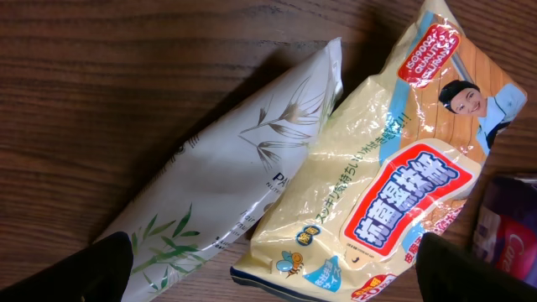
(1) Which is closer to the gripper's fingertips, the purple package or the yellow snack bag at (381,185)?
Solution: The yellow snack bag.
